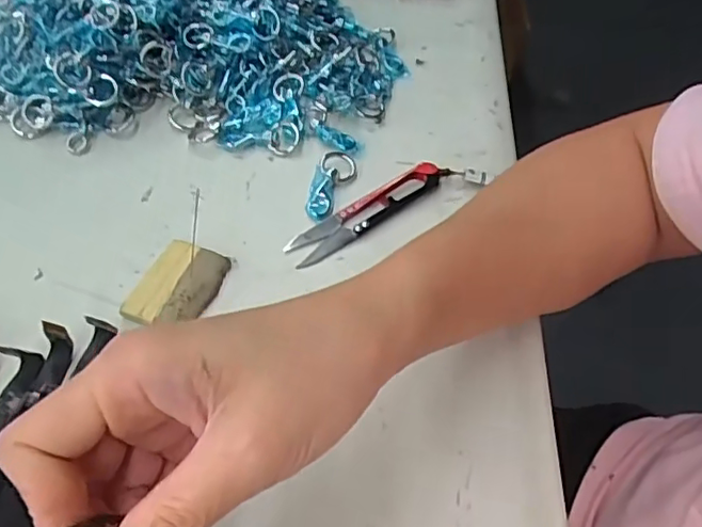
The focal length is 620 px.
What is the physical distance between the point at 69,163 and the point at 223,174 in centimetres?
10.3

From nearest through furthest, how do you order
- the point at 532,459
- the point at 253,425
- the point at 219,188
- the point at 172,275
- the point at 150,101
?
the point at 253,425
the point at 532,459
the point at 172,275
the point at 219,188
the point at 150,101

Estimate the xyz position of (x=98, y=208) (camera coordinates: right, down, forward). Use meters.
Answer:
(-0.156, -0.034, 0.386)

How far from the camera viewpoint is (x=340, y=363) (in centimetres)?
20.3

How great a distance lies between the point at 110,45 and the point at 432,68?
22.3 cm

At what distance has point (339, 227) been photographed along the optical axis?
36.4cm

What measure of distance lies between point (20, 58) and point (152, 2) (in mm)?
96

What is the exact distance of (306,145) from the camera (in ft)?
1.335

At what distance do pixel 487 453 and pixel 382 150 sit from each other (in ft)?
0.670

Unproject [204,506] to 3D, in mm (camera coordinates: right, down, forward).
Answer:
(-42, 70, 180)

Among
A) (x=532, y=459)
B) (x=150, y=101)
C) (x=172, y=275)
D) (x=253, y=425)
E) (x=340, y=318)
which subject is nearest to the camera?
(x=253, y=425)

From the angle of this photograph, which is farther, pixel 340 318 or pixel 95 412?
pixel 340 318

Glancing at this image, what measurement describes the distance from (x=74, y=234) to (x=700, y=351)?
403mm

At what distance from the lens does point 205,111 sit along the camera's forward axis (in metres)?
0.424

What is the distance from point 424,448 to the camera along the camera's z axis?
0.942 feet

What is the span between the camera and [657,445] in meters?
0.401

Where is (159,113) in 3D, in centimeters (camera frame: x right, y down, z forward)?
(-13.3, -10.4, 43.3)

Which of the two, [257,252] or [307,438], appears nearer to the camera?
[307,438]

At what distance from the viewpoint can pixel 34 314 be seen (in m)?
0.342

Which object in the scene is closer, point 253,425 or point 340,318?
point 253,425

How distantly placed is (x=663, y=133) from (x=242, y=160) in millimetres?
244

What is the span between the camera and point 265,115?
421 millimetres

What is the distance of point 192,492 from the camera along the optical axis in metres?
0.180
